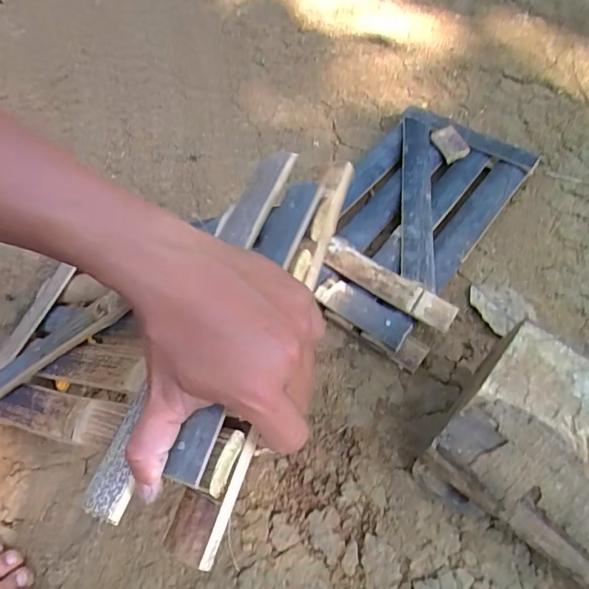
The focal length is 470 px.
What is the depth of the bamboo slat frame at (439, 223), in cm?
55.3
